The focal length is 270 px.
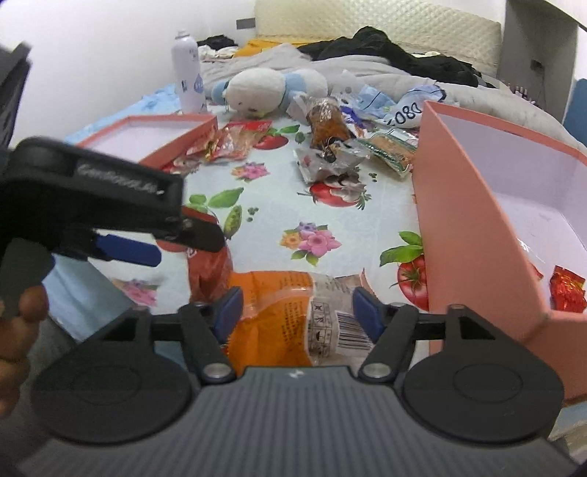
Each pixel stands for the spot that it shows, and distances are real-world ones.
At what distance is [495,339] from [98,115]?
1725 mm

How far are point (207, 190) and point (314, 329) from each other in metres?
0.274

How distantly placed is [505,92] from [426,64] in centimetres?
48.9

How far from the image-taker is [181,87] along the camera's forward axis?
0.488 m

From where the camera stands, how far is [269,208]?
312mm

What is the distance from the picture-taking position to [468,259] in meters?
0.138

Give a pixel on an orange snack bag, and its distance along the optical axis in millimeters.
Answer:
(282,312), 128 millimeters

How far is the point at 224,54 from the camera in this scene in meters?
1.605

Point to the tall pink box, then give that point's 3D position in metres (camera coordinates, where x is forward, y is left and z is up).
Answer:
[473, 226], at (0.137, -0.103, 0.000)

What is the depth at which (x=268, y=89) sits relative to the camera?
1.672 feet

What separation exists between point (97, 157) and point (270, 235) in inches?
8.00

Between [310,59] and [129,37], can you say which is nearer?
[310,59]

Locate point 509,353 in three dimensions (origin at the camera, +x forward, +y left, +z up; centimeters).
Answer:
(5.0, -5.6, -3.4)

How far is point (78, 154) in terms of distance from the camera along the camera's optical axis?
79 mm

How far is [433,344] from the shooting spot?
0.506ft

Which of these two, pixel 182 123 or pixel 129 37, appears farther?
pixel 129 37

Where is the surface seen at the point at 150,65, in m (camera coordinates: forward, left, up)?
(1.364, 0.969, 1.063)

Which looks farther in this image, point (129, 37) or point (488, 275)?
point (129, 37)

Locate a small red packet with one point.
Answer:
[567,290]

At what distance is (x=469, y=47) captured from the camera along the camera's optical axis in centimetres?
129.8
